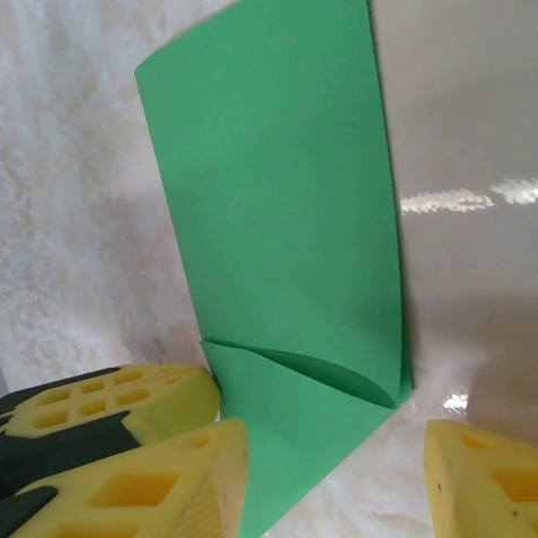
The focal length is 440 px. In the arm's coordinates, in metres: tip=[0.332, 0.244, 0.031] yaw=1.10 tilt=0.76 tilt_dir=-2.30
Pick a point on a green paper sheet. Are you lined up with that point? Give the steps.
Green paper sheet: pixel (262, 100)
Where the gripper would land, going straight down: (394, 400)
Gap right in the image ≈ -0.041 m
Gap up in the image ≈ 0.072 m
Image right, in the arm's axes = (cos(yaw), sin(yaw)) = (cos(1.10), sin(1.10)) = (0.454, 0.891)
Image up, in the arm's axes = (-sin(yaw), cos(yaw)) = (-0.891, 0.454)
Move = gap right * image right + gap up * image up = -0.041 * (0.454, 0.891) + 0.072 * (-0.891, 0.454) = (-0.083, -0.004) m
New position = tip + move = (0.332, 0.244) + (-0.083, -0.004) = (0.249, 0.240) m
Distance to move = sqrt((-0.083)^2 + (-0.004)^2) = 0.083 m
Lined up (within 0.02 m)? 0.083 >= 0.02, so no
